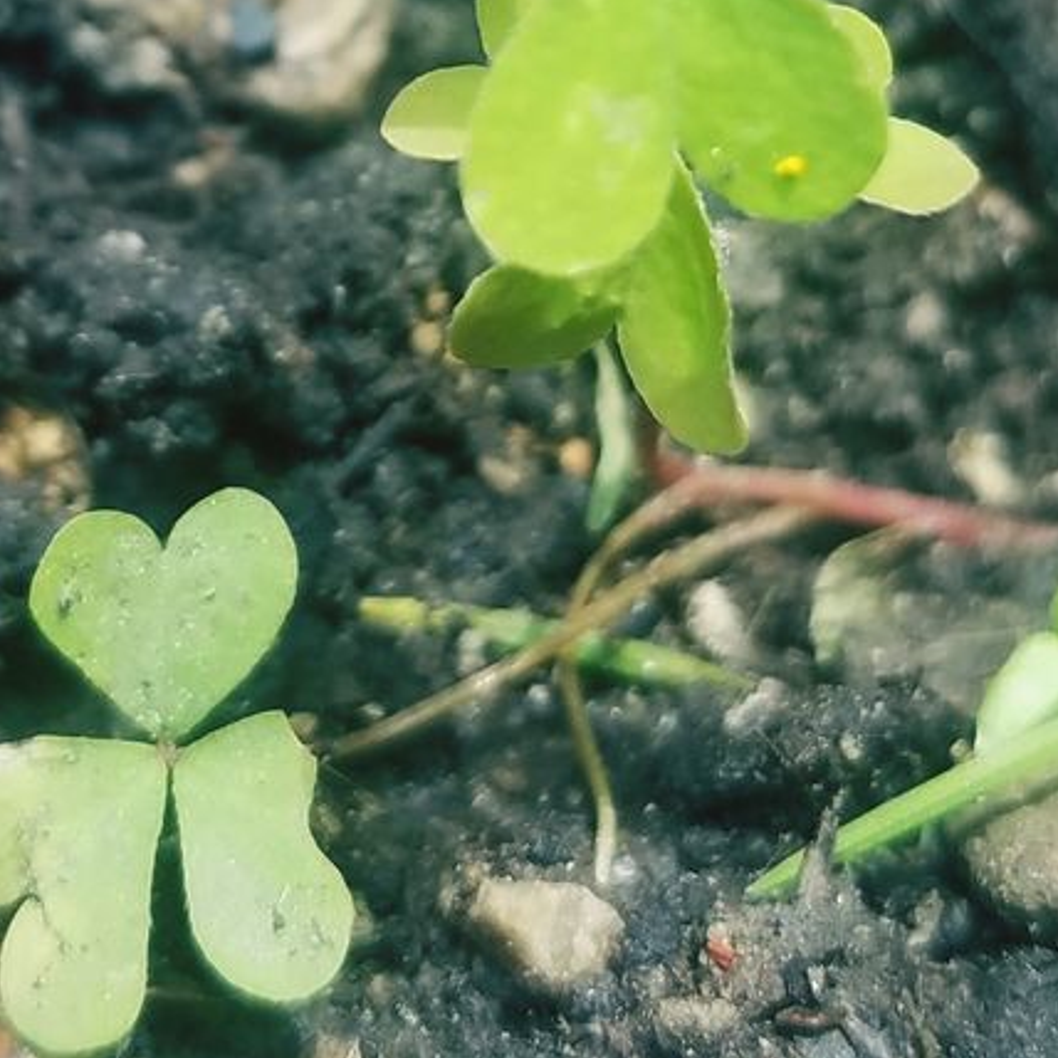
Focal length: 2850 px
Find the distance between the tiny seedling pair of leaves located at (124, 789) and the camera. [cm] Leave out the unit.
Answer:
7.2
